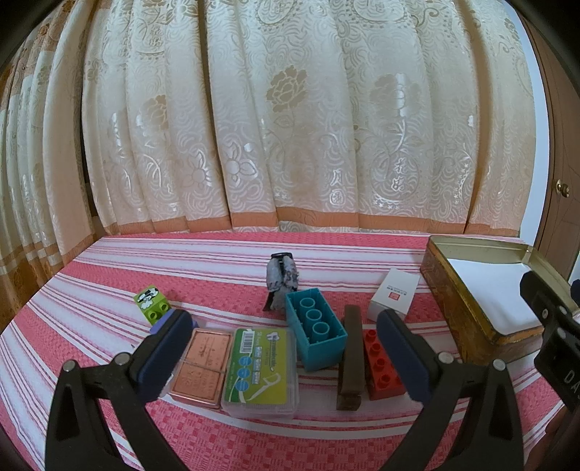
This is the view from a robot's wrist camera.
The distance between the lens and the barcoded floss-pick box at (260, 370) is 14 cm.
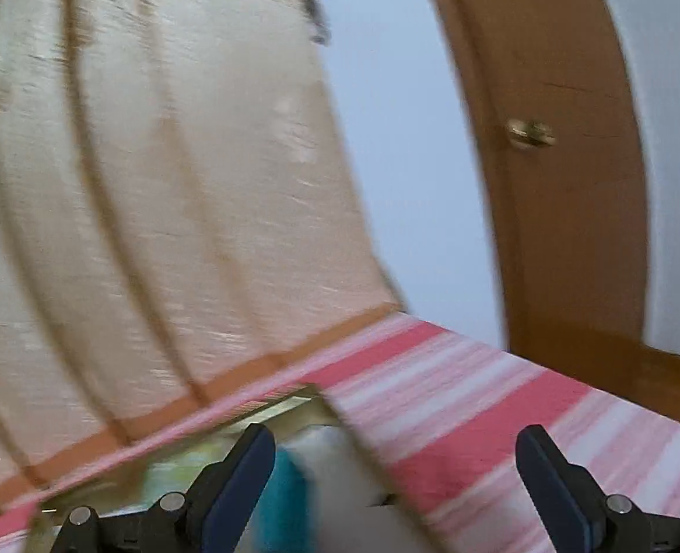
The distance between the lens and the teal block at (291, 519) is 13 cm.
